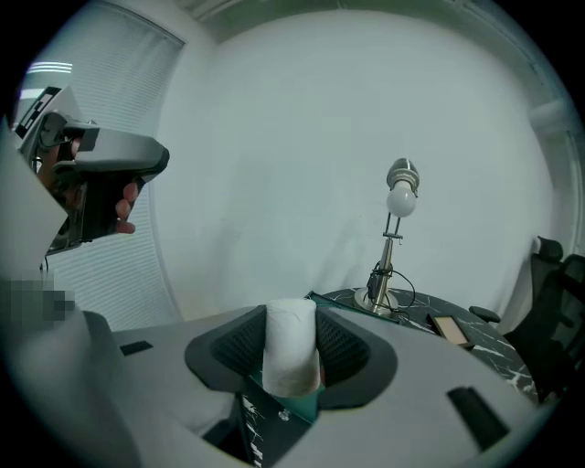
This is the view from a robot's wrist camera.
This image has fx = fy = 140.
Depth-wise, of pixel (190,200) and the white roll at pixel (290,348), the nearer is the white roll at pixel (290,348).
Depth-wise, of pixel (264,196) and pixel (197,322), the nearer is pixel (197,322).
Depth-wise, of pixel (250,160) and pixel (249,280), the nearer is pixel (250,160).
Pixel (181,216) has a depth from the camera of 70 centimetres.
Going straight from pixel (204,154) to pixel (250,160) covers 37 centimetres.
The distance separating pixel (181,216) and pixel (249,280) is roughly 58 centimetres.
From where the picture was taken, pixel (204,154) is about 73 centimetres away.
